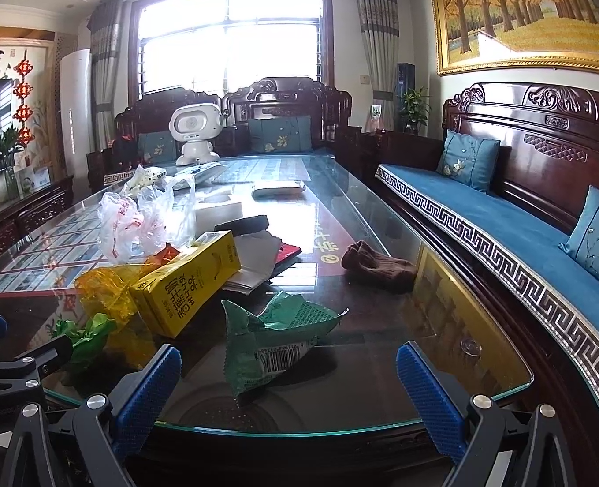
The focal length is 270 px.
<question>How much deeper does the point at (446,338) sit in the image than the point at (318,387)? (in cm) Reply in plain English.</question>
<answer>The point at (446,338) is 4.1 cm farther back.</answer>
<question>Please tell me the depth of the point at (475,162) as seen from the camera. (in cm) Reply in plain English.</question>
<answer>Maybe 123.3 cm.</answer>
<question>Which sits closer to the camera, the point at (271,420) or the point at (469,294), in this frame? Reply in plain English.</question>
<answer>The point at (271,420), it seems.</answer>
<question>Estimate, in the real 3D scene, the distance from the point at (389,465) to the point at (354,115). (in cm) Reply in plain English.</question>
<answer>I'd say 253.3 cm.</answer>
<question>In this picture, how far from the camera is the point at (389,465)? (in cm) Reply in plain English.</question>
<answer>I'd estimate 12.3 cm.</answer>
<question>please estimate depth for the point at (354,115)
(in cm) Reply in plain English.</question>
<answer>About 224.5 cm.</answer>
